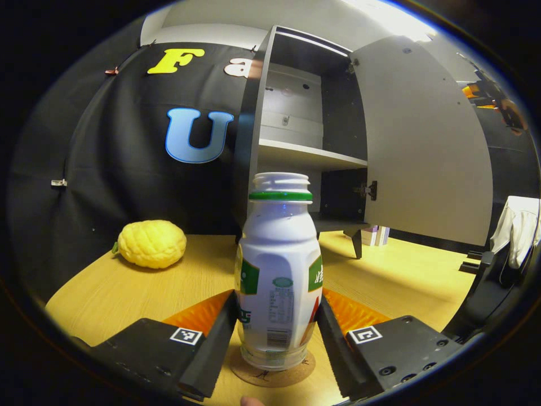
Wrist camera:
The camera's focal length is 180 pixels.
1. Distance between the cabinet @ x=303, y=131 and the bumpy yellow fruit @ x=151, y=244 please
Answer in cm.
I get 68.6 cm.
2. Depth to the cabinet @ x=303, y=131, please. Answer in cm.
That's 67.7 cm.
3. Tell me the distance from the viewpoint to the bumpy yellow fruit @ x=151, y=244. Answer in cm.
31.8 cm, roughly.
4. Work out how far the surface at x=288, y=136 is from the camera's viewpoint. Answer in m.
I'd estimate 0.659 m.
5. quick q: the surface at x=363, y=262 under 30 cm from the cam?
Nope.
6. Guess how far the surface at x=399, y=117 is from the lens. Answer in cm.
I'd say 33.3 cm.
